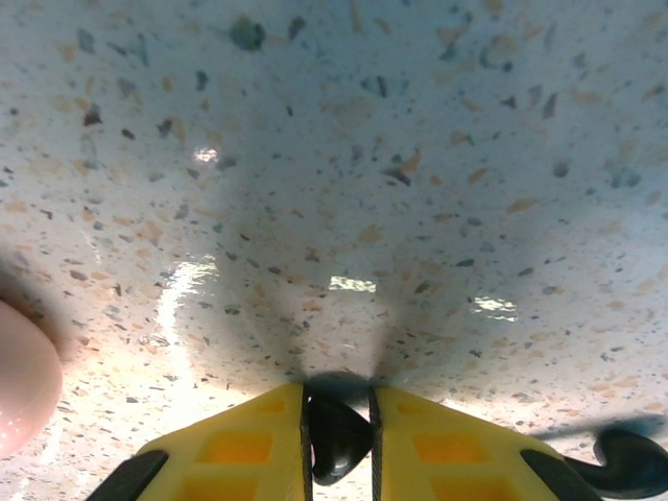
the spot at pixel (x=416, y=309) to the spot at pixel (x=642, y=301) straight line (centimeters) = 4
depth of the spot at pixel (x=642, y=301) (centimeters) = 7
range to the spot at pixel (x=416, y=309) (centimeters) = 7
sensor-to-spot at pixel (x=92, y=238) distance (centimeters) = 6
